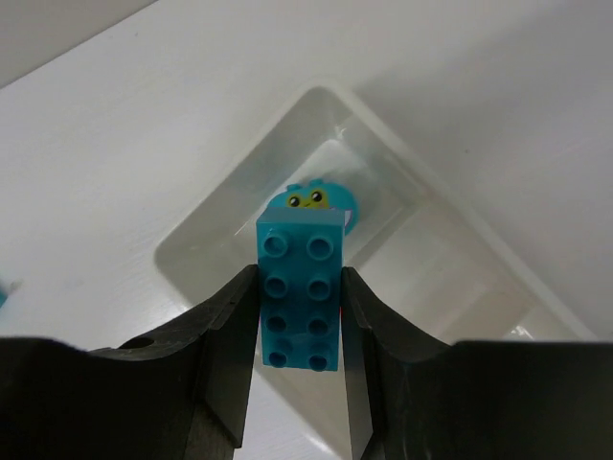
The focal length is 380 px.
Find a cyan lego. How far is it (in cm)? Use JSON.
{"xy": [299, 239], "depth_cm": 12.9}
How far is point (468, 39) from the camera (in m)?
0.271
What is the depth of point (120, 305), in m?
0.296
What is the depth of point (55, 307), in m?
0.300
